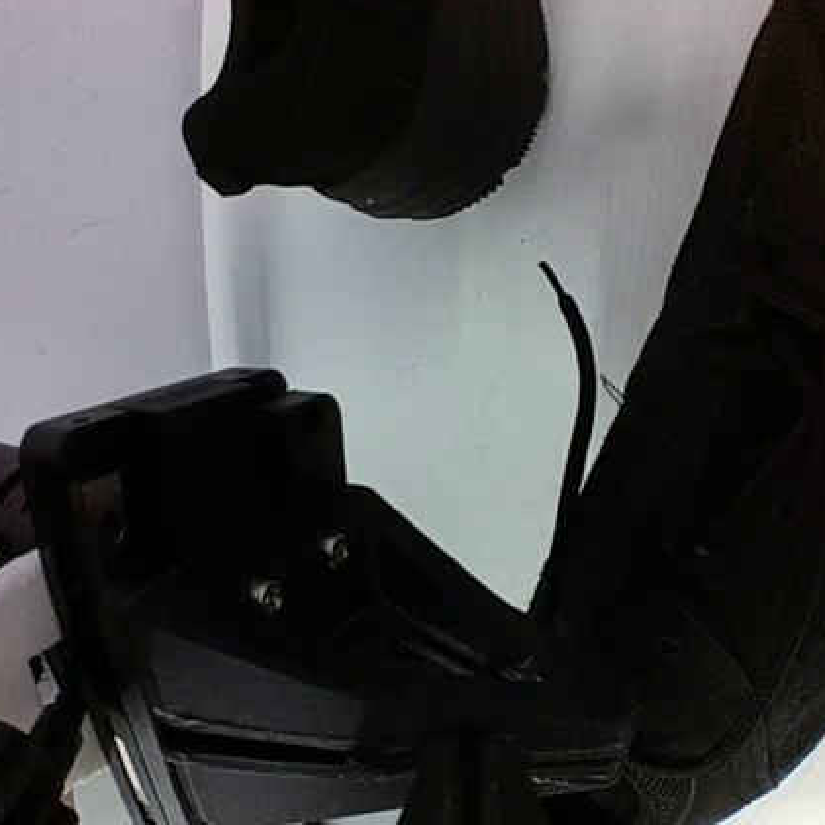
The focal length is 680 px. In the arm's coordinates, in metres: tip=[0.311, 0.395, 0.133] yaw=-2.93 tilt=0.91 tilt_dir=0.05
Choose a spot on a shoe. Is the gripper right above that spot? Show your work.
Shoe: pixel (383, 79)
Spot straight below the gripper: (495, 753)
Gap right in the picture ≈ -0.129 m
Gap up in the picture ≈ 0.116 m
Picture right, in the arm's axes = (cos(yaw), sin(yaw)) = (cos(-2.93), sin(-2.93)) = (-0.978, -0.210)
Picture up, in the arm's axes = (-sin(yaw), cos(yaw)) = (0.210, -0.978)
Move = gap right × picture right + gap up × picture up = -0.129 × (-0.978, -0.210) + 0.116 × (0.210, -0.978) = (0.151, -0.086) m
Target = tip + move = (0.311, 0.395) + (0.151, -0.086) = (0.462, 0.309) m
Distance to move = √(0.151² + (-0.086)²) = 0.174 m
Lined up (within 0.02 m)? 0.174 ≥ 0.02, so no
